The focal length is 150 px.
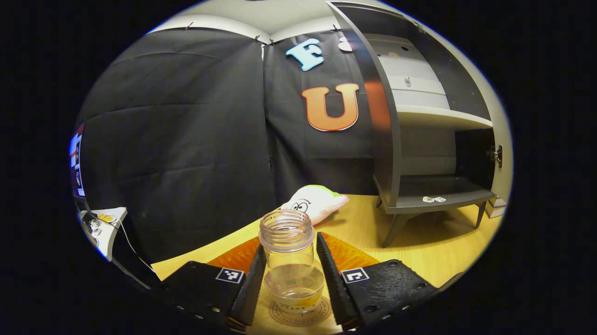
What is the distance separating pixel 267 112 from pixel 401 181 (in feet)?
2.520

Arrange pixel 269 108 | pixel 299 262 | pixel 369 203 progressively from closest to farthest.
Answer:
pixel 299 262 → pixel 369 203 → pixel 269 108

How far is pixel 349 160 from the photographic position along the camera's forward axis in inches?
25.00

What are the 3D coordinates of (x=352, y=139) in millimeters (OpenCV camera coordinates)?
(240, -143, 619)

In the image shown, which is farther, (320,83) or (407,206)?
(320,83)

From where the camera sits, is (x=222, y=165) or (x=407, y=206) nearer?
(x=407, y=206)

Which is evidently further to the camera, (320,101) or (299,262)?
(320,101)

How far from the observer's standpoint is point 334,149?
65.9 cm

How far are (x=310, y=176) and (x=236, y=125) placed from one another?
0.480 m

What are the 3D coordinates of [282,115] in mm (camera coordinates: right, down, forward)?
(-89, -322, 758)

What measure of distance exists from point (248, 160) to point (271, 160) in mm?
133

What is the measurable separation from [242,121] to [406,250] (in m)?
0.878

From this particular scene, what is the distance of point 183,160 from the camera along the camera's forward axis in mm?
528

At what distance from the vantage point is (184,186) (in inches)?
21.07

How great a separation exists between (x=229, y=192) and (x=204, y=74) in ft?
2.432

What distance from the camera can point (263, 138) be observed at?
30.91 inches

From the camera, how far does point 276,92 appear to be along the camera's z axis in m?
0.759

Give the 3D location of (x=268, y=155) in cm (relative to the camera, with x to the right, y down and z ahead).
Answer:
(-16.8, -7.8, 80.6)

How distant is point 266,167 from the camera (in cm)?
80.1

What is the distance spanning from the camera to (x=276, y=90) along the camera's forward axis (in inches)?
29.92

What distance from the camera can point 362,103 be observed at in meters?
0.580

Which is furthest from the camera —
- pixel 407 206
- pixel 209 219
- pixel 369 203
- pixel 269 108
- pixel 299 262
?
pixel 269 108

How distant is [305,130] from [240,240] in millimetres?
612
